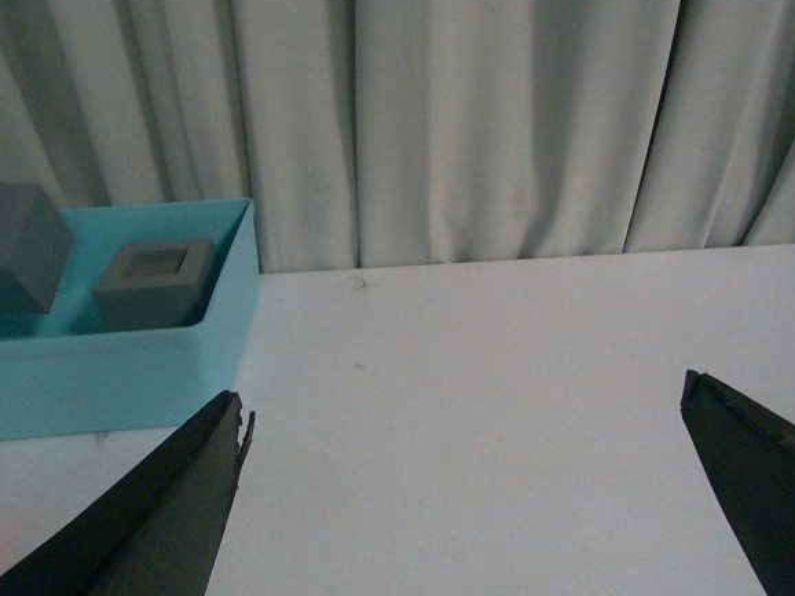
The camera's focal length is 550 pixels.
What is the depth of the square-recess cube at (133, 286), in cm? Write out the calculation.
Real size: about 9.6 cm
Endpoints: (92, 289), (207, 281)
Size in the image = sqrt((207 - 92)^2 + (289 - 281)^2) = 115 px
Depth = focal length * real size / size in the image = 550 * 9.6 / 115 = 45.9 cm
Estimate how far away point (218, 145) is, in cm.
55.4
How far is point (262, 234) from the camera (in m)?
0.617
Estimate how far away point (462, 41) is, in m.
0.523
